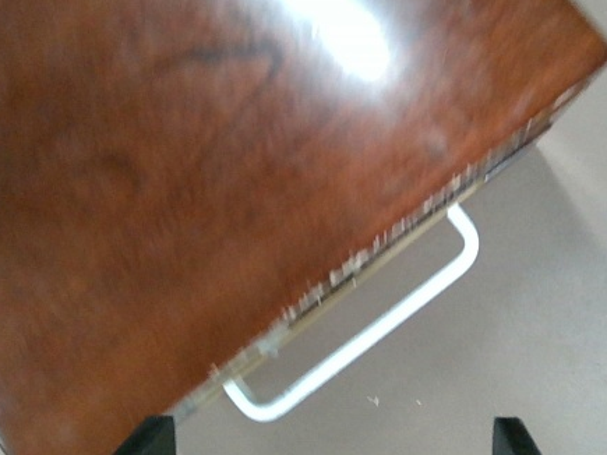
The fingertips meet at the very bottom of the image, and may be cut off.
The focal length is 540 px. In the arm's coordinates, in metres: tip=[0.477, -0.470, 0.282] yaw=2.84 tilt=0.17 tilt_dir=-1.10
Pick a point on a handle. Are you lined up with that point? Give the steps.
Handle: at (376, 328)
Spot straight below the gripper: (397, 326)
Offset right in the picture ≈ -0.001 m
Offset up in the picture ≈ 0.017 m
Picture right, in the arm's axes = (cos(yaw), sin(yaw)) = (cos(2.84), sin(2.84)) = (-0.955, 0.297)
Picture up, in the arm's axes = (-sin(yaw), cos(yaw)) = (-0.297, -0.955)
Move = offset right × picture right + offset up × picture up = -0.001 × (-0.955, 0.297) + 0.017 × (-0.297, -0.955) = (-0.004, -0.017) m
Goal = tip + move = (0.477, -0.470) + (-0.004, -0.017) = (0.473, -0.487) m
Distance to move = √((-0.004)² + (-0.017)²) = 0.017 m
Lined up (within 0.02 m)? 0.017 < 0.02, so yes
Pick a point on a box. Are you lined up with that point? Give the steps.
Box: at (196, 137)
Spot straight below the gripper: (397, 326)
Offset right in the picture ≈ -0.077 m
Offset up in the picture ≈ 0.114 m
Picture right, in the arm's axes = (cos(yaw), sin(yaw)) = (cos(2.84), sin(2.84)) = (-0.955, 0.297)
Picture up, in the arm's axes = (-sin(yaw), cos(yaw)) = (-0.297, -0.955)
Move = offset right × picture right + offset up × picture up = -0.077 × (-0.955, 0.297) + 0.114 × (-0.297, -0.955) = (0.040, -0.132) m
Goal = tip + move = (0.477, -0.470) + (0.040, -0.132) = (0.517, -0.602) m
Distance to move = √(0.040² + (-0.132)²) = 0.138 m
Lined up (within 0.02 m)? 0.138 ≥ 0.02, so no
